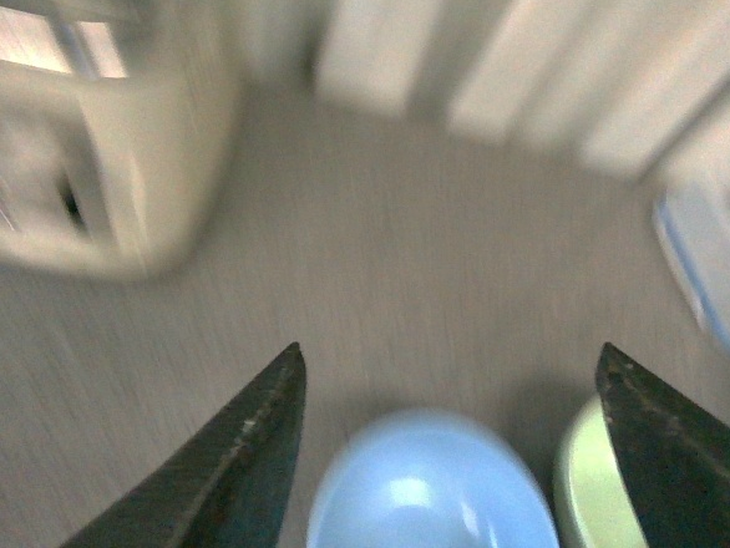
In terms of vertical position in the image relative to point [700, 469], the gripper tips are further up.
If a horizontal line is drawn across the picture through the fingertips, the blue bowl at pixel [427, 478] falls below it.
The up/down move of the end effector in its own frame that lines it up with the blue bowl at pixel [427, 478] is 182 millimetres down.
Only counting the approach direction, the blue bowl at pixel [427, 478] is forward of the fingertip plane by 104 millimetres.
